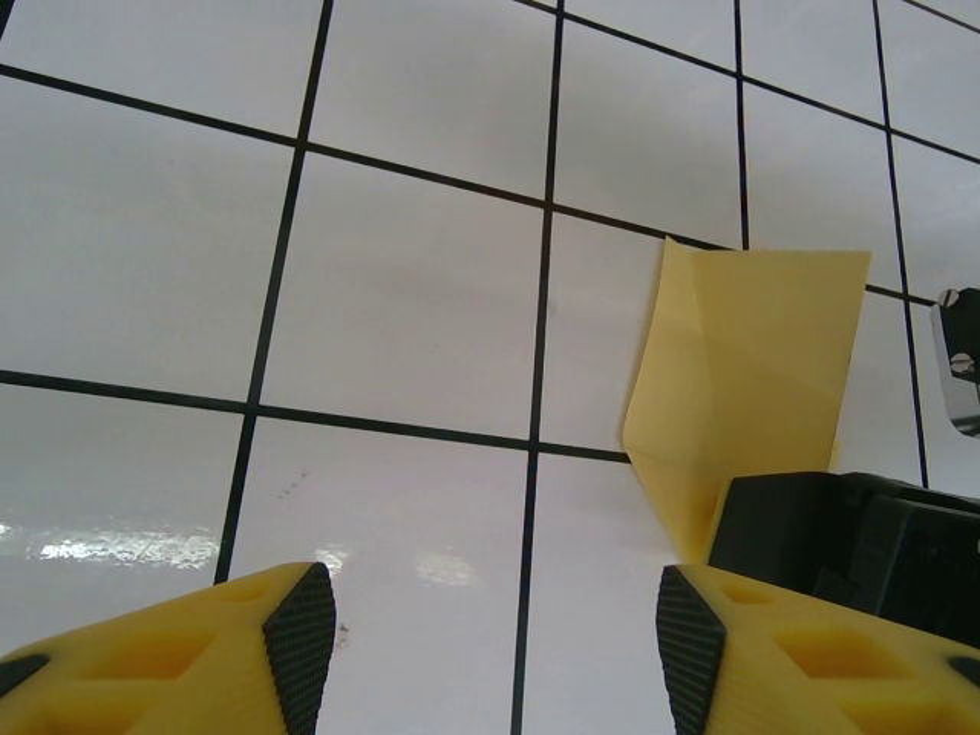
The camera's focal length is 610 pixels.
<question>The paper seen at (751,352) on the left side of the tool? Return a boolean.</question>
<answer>False</answer>
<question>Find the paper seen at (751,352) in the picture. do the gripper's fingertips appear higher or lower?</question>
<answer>Lower</answer>
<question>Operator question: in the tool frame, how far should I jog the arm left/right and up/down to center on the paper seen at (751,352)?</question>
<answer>Right by 4.5 inches and down by 1.5 inches</answer>
